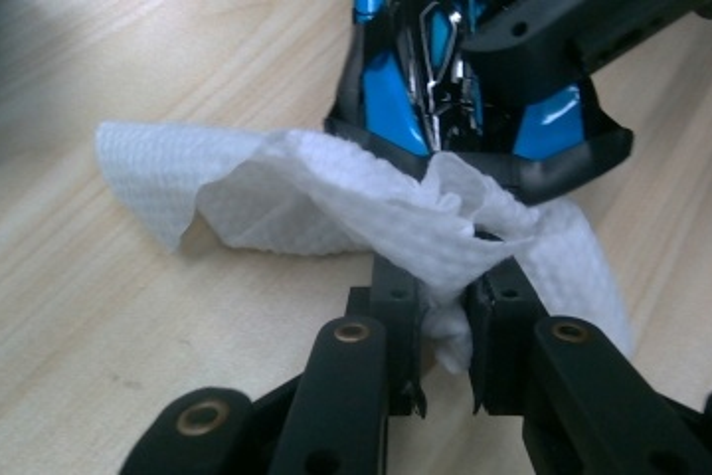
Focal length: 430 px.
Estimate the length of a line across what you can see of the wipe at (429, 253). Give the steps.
Real size: about 12.9 cm
Endpoints: (102, 126), (629, 331)
Size in pixels = sqrt((629 - 102)^2 + (331 - 126)^2) = 565 px
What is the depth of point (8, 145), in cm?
12.3
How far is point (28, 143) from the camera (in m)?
0.123
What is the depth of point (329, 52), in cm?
14.3
